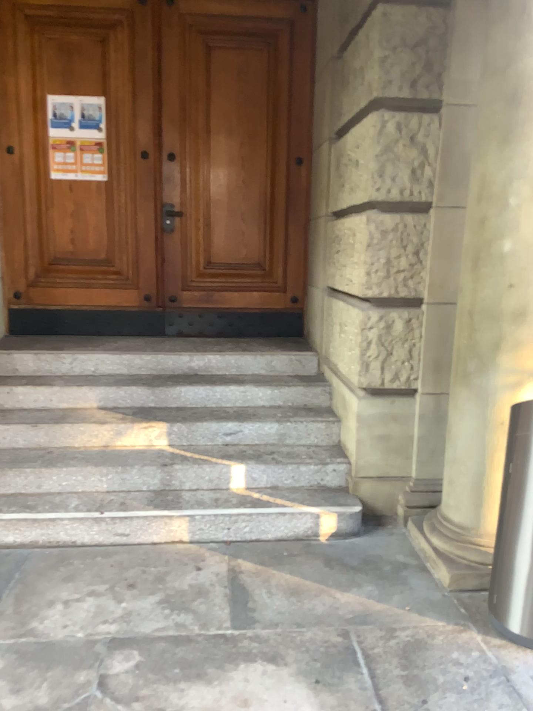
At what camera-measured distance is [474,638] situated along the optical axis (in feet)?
7.64

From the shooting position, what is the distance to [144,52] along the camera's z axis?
14.4 ft

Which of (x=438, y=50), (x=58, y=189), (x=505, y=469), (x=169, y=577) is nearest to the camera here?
(x=505, y=469)

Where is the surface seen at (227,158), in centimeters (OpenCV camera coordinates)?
(-30, -150, 460)

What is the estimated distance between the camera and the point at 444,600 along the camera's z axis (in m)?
2.59

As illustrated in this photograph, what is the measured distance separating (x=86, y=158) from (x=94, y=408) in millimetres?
2030

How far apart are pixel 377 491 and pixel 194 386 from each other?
1.42 metres

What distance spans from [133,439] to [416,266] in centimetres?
196

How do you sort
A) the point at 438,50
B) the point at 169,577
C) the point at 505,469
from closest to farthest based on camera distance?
the point at 505,469 < the point at 169,577 < the point at 438,50

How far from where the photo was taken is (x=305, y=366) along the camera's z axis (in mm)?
4254

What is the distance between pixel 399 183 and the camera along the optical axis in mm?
3121

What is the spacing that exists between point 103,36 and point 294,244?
83.7 inches

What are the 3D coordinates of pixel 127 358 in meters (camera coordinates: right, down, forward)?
(-1.01, 0.08, 4.27)

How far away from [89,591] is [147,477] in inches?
33.1

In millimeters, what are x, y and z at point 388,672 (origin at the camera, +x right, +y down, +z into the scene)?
(455, 1198, 2143)

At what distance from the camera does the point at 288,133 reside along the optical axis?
4602 mm

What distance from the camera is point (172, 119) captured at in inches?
178

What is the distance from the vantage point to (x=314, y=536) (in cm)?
310

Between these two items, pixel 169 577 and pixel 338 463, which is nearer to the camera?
pixel 169 577

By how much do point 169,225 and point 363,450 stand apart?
2.44 meters

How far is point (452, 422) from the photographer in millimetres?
2838

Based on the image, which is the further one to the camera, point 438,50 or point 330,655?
point 438,50

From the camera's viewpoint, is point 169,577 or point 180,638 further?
point 169,577
